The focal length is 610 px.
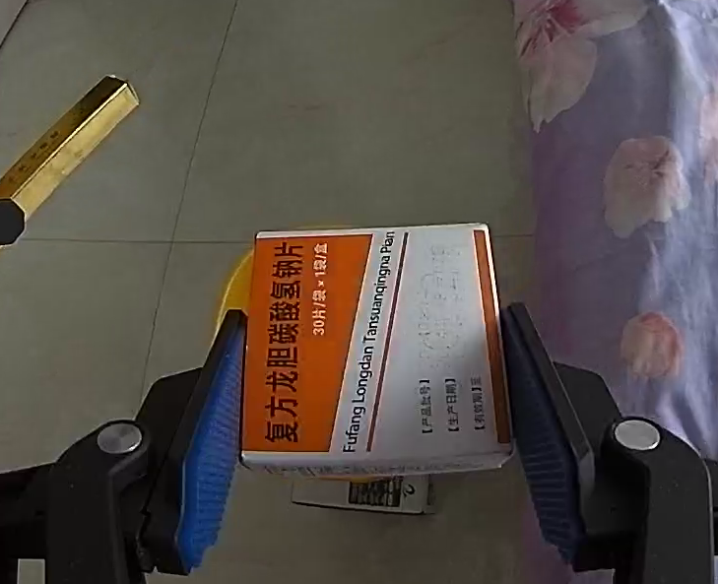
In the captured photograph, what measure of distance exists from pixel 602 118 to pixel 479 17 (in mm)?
784

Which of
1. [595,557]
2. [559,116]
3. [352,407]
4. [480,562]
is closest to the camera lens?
[595,557]

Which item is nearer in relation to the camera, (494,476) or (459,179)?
(494,476)

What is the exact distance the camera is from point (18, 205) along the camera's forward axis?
220 mm

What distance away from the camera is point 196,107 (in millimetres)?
1159

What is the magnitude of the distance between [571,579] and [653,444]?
0.35 m

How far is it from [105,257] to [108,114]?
908 millimetres

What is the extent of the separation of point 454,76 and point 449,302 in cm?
103.7

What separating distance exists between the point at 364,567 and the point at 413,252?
781mm

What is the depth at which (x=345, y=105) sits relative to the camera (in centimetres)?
108.4

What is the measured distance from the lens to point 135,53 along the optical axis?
4.176 feet

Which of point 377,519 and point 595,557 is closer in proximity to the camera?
point 595,557

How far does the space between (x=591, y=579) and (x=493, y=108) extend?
0.86m

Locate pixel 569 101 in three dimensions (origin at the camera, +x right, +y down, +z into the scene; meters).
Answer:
(0.179, -0.156, 0.471)

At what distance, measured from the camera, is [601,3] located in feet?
1.53

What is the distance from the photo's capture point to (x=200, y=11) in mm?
1277

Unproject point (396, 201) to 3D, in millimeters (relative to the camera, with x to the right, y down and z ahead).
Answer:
(62, -149, 990)

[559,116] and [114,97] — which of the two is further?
[559,116]

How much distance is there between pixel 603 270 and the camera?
40.1 centimetres

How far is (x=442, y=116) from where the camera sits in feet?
3.39

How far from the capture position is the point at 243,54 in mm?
1193

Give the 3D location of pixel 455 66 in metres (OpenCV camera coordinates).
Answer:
(0.181, -0.419, 1.068)

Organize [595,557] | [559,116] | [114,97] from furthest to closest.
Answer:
[559,116] > [114,97] > [595,557]
